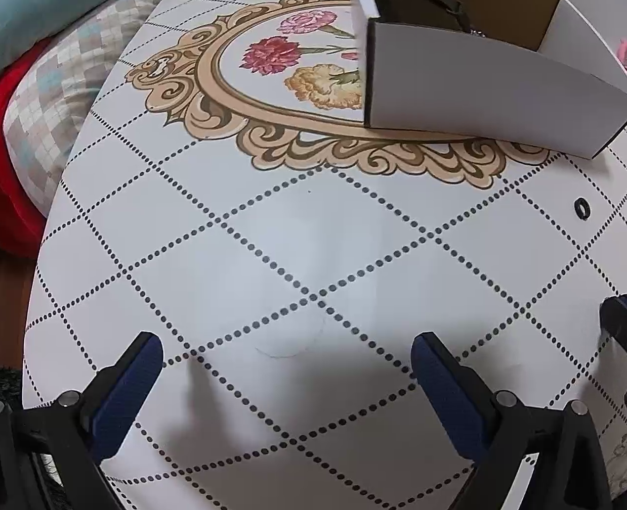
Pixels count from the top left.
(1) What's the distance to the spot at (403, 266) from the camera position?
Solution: 5.4 inches
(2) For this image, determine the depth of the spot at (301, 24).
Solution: 7.6 inches
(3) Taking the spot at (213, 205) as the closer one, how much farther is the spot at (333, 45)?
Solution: 1.1 inches
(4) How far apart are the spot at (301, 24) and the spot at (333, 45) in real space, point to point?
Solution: 1.6 inches
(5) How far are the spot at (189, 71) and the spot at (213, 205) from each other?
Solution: 4.9 inches
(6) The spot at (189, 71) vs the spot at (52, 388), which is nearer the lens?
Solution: The spot at (52, 388)
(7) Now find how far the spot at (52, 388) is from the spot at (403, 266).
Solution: 8.9 inches
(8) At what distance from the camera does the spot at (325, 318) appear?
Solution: 5.3 inches
